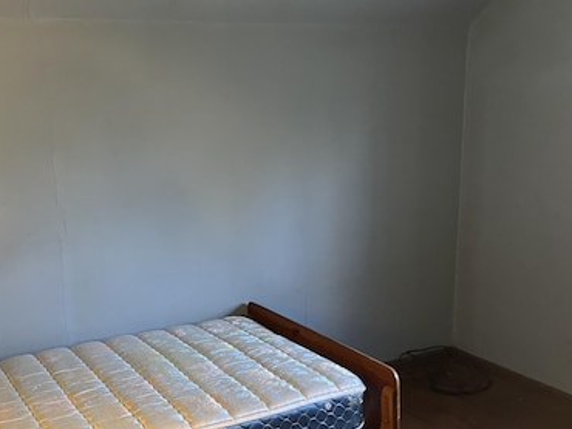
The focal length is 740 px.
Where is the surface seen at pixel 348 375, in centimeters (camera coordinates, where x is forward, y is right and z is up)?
(257, 21, -56)

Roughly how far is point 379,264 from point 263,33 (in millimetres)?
1275

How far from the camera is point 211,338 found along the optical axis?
9.56 ft

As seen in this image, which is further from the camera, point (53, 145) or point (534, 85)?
point (534, 85)

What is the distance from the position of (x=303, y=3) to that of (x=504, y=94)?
1114mm

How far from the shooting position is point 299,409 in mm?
2384

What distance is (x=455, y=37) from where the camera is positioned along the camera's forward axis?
12.2 feet

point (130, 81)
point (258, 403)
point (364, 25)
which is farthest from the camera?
point (364, 25)

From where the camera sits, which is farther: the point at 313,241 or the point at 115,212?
the point at 313,241

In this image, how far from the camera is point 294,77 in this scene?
330 cm

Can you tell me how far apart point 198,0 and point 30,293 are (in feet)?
4.32

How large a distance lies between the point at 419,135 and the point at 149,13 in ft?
4.92

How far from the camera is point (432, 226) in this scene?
3842 millimetres

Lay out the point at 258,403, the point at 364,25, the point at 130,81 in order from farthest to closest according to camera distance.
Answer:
1. the point at 364,25
2. the point at 130,81
3. the point at 258,403

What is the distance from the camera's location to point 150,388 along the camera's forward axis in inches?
96.2

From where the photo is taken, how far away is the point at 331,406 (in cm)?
244

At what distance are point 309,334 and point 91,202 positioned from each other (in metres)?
1.00

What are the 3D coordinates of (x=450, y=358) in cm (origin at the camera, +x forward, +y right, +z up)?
(394, 85, -75)

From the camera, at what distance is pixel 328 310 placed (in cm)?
359

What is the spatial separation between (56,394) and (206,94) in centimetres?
136

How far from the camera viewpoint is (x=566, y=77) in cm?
336

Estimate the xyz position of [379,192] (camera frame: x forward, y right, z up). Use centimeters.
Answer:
(364, 45, 11)

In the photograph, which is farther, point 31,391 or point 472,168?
point 472,168
